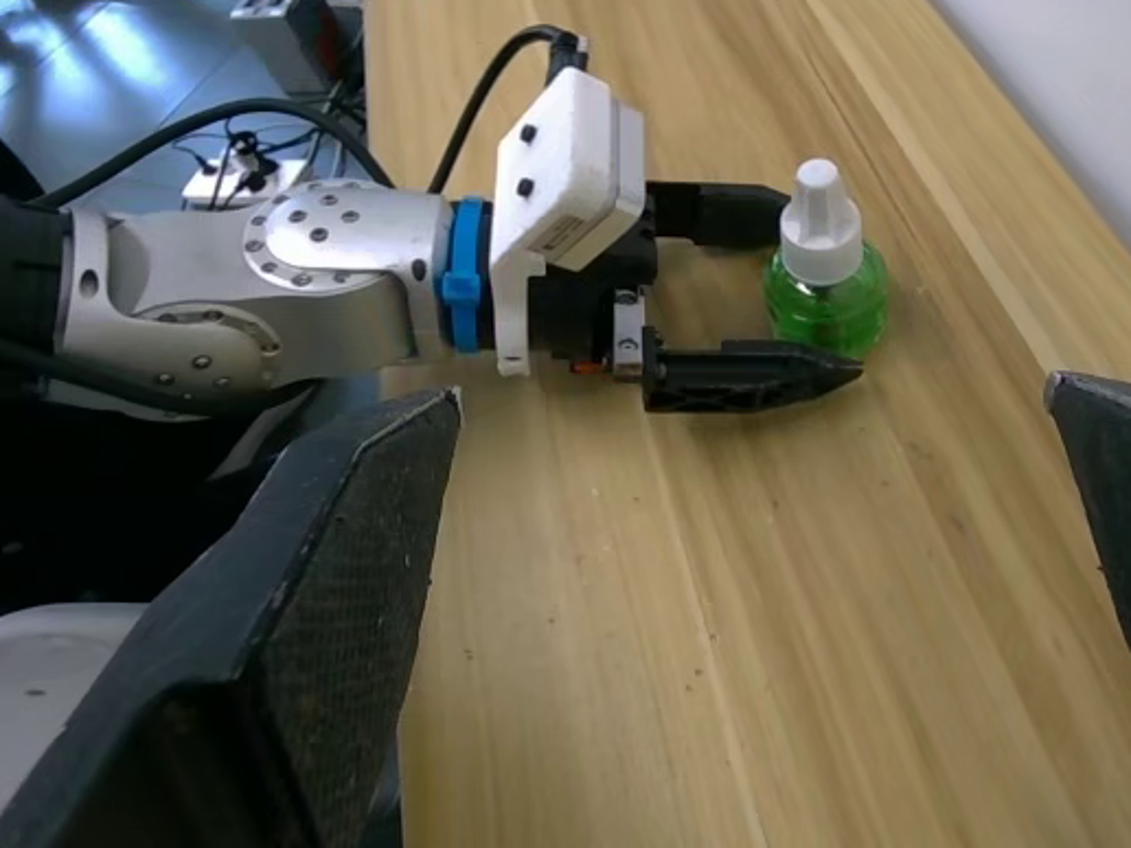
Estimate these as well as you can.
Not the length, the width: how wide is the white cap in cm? 2.6 cm wide.
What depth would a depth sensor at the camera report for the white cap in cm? The camera is 27.6 cm from the white cap.
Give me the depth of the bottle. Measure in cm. About 28.8 cm from the camera.
